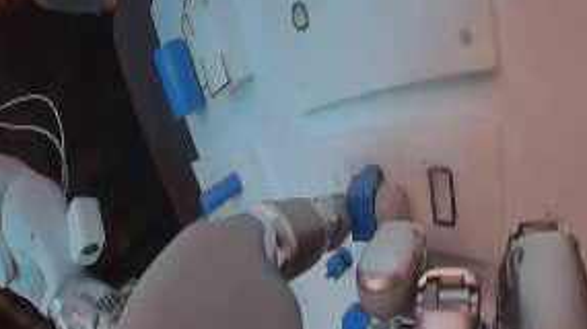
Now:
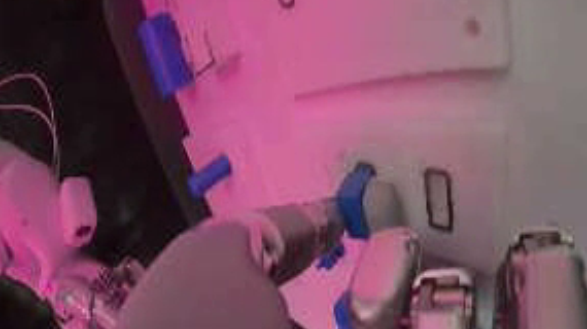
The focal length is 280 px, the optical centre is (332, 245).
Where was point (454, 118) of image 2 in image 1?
[452, 120]
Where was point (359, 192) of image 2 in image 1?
[366, 193]
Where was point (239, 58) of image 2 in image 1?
[253, 80]
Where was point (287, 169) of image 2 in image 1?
[297, 184]
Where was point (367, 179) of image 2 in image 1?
[374, 182]
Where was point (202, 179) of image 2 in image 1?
[212, 198]
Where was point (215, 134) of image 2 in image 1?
[226, 154]
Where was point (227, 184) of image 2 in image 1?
[237, 201]
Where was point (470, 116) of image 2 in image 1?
[467, 117]
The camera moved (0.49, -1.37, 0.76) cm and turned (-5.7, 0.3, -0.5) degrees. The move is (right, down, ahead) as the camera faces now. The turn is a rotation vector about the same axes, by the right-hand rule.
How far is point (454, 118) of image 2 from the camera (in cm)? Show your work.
Match in image 1: (452, 120)
Lens distortion: too large to triangulate
Estimated depth ≈ 9.3 cm
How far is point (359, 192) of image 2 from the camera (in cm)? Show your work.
Match in image 1: (366, 193)
Lens distortion: too large to triangulate
Estimated depth ≈ 12.2 cm
